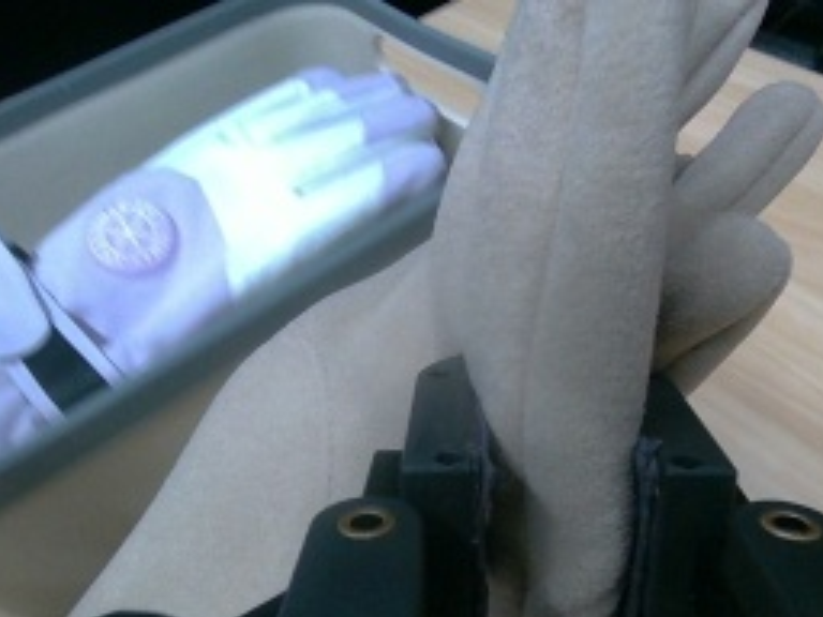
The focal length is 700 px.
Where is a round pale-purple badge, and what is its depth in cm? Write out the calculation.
Location: (130, 232)
Edge pixels: (88, 236), (175, 236)
Apparent span = 175 − 88 = 87 px
True span ≈ 3.1 cm
Distance = focal length × true span ÷ apparent span = 700 × 3.1 ÷ 87 = 24.9 cm
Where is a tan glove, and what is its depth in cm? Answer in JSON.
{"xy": [602, 236], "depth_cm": 8.1}
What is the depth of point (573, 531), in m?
0.086
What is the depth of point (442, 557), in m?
0.078
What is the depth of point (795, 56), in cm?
142.0
